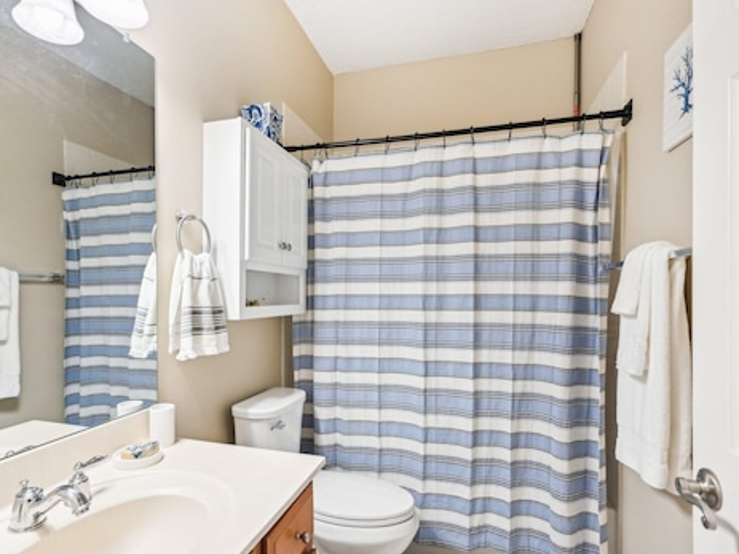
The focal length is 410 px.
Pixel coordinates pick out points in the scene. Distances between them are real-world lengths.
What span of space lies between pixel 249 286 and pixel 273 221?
1.05 ft

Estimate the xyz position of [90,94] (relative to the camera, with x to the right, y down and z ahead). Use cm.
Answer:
(-74, -48, 105)

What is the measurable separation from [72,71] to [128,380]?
823mm

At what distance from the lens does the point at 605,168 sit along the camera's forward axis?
1.68 metres

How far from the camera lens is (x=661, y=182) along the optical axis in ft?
4.67

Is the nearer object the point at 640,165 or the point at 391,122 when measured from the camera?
the point at 640,165

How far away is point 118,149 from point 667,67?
65.5 inches

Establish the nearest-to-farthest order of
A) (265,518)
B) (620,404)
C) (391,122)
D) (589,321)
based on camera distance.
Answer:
(265,518) < (620,404) < (589,321) < (391,122)

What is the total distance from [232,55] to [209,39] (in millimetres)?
137

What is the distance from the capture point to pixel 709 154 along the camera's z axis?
2.55ft

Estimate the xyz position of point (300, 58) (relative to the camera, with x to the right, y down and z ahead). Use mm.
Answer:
(-386, -1187, 2276)

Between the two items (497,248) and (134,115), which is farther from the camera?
(497,248)

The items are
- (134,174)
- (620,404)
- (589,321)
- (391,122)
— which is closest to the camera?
(134,174)

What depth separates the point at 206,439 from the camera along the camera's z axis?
1.39 metres

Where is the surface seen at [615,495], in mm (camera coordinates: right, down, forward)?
(1030, 930, 1754)

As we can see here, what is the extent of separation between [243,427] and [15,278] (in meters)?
0.91

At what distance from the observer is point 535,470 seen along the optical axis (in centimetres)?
169

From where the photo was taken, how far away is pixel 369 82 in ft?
8.88

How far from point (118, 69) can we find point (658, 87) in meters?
1.68

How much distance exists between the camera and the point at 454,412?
5.69ft

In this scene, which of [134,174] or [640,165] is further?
[640,165]

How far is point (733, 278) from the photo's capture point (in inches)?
27.5

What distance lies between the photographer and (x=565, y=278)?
1.66 m
